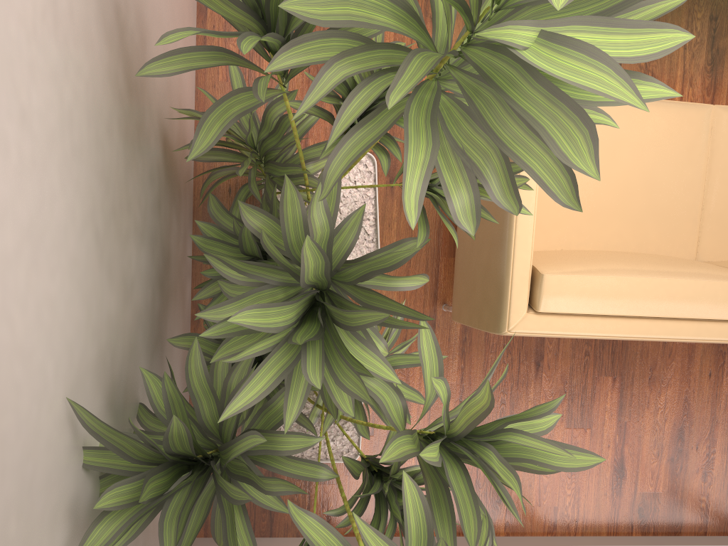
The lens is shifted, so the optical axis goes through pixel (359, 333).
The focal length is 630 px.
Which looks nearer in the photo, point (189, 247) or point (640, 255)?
point (640, 255)

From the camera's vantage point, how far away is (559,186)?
1.04 m

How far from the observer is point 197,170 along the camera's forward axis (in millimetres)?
2551

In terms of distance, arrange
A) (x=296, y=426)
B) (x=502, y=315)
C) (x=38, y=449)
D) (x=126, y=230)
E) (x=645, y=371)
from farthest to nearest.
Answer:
(x=645, y=371) → (x=296, y=426) → (x=502, y=315) → (x=126, y=230) → (x=38, y=449)

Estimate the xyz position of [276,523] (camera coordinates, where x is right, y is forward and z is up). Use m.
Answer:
(-0.36, 2.75, -0.83)

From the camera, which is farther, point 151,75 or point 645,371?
point 645,371

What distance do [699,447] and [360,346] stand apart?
7.44 ft

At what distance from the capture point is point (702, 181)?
237cm

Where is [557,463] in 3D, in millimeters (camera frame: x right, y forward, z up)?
(423, 1340, -277)

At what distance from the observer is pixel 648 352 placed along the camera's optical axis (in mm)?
2853

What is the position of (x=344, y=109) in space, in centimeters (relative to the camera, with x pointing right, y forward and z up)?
(-2, 95, 34)

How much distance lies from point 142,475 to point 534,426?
2.83 feet

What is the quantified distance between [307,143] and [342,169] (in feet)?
5.10

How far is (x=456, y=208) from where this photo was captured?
1.18 meters

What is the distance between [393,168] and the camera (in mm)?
2638

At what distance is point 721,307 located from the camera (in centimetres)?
198

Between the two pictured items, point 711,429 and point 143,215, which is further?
point 711,429

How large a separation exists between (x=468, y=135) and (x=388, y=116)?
15cm

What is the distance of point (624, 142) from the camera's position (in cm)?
229

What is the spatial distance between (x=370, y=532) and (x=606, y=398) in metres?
2.08

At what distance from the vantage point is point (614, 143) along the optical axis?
2.29 metres

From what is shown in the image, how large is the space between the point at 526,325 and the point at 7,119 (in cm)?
149

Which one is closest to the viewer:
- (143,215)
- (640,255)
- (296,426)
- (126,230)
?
(126,230)
